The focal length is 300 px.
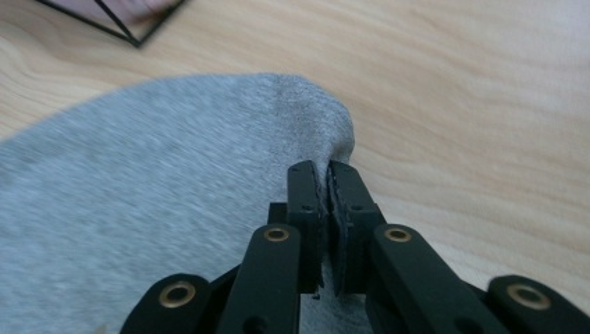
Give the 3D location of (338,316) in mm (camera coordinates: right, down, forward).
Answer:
(13, 45, 90)

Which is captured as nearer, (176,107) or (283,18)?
(176,107)

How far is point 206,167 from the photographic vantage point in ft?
0.434

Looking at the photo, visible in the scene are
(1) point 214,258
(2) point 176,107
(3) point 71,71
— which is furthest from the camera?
(3) point 71,71

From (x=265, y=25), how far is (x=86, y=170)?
12.6 centimetres

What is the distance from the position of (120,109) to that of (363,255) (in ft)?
0.467

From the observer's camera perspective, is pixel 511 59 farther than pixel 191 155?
Yes

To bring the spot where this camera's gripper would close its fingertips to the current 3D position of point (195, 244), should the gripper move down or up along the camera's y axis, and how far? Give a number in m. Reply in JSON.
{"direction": "down", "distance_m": 0.022}

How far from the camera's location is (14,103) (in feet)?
0.564

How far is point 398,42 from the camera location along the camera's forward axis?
171 mm

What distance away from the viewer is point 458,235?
0.126 m

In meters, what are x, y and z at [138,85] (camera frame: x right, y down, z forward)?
(-0.083, -0.043, 0.161)

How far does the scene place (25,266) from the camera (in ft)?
0.423

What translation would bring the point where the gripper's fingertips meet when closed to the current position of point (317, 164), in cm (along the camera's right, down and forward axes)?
(0.0, -0.7, 0.0)

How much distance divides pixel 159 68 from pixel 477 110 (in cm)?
17.5

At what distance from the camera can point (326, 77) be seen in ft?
0.539

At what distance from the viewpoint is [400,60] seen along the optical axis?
16.6 centimetres

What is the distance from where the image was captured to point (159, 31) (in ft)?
0.617

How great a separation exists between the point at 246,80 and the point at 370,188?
0.269 ft

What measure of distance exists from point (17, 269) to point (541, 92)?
25.8 cm

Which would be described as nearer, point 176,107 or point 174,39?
point 176,107

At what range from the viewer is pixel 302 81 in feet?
0.468

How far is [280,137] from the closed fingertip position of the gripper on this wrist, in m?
0.034

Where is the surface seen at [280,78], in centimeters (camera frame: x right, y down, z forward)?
(-0.7, -4.4, 14.9)

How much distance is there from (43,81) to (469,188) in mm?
239

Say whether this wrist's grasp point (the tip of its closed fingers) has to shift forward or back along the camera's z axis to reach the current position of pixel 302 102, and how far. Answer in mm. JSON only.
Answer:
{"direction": "forward", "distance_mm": 23}

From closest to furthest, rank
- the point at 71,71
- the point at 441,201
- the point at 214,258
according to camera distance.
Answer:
the point at 214,258 → the point at 441,201 → the point at 71,71
